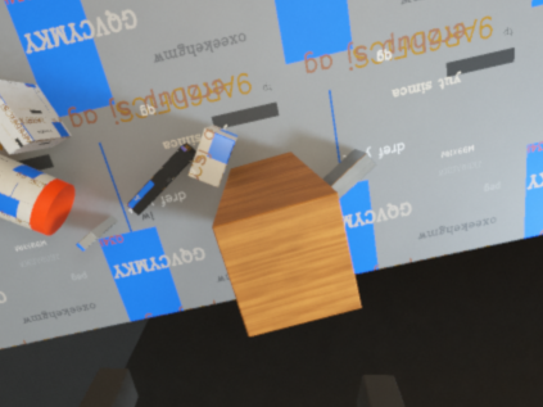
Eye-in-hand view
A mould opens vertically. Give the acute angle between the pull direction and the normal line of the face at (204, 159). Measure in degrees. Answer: roughly 0 deg
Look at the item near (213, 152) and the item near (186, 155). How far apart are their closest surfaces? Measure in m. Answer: roughly 0.006 m
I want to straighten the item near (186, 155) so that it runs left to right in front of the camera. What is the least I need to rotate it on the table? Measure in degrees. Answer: roughly 44 deg
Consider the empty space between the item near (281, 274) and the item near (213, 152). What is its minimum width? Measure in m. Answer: roughly 0.005 m
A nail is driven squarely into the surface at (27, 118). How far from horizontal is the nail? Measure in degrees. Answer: roughly 0 deg
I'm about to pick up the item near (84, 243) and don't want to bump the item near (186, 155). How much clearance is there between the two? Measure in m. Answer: roughly 0.036 m
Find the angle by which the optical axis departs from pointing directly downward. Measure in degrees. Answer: roughly 14 deg
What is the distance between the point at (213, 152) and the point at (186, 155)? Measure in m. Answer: roughly 0.073 m
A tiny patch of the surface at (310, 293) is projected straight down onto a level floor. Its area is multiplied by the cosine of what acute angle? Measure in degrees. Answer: roughly 0 deg
